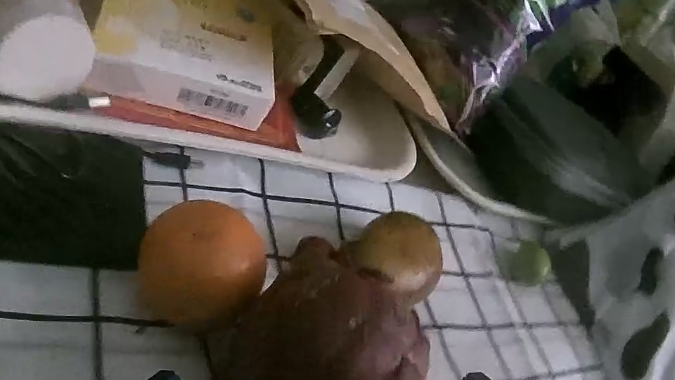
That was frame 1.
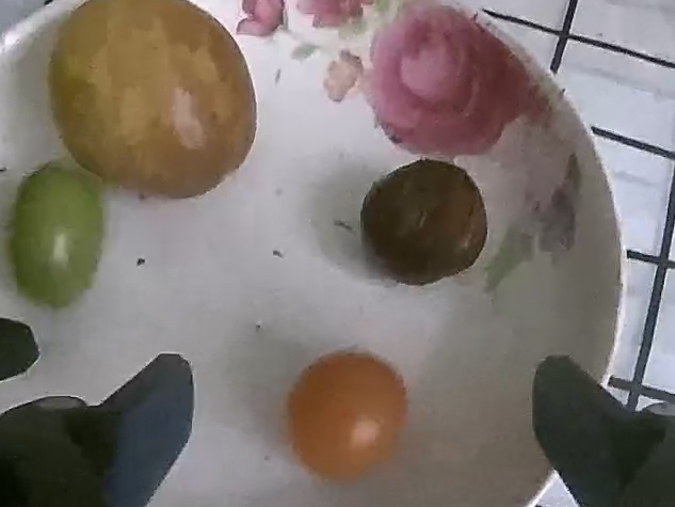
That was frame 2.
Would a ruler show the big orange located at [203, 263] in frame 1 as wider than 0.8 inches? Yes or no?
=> Yes.
